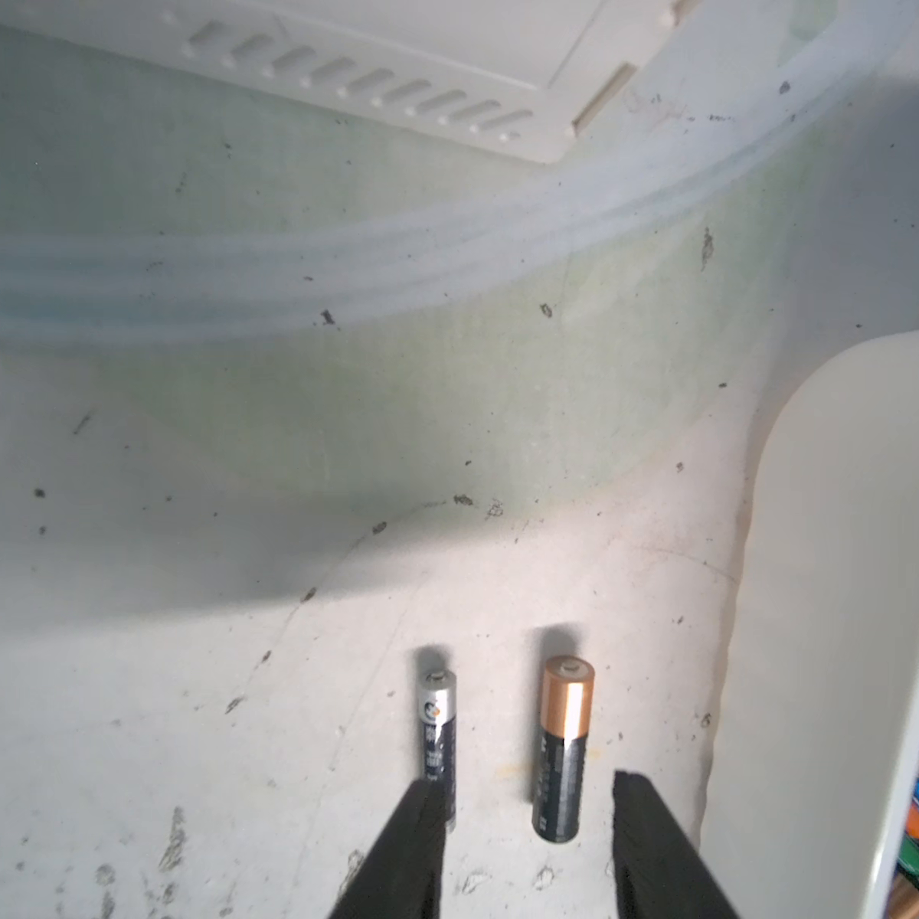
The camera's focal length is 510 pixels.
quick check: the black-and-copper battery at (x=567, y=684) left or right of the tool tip Right, no doubt.
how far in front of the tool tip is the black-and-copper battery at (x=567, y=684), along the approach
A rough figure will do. I'd say 0.04 m.
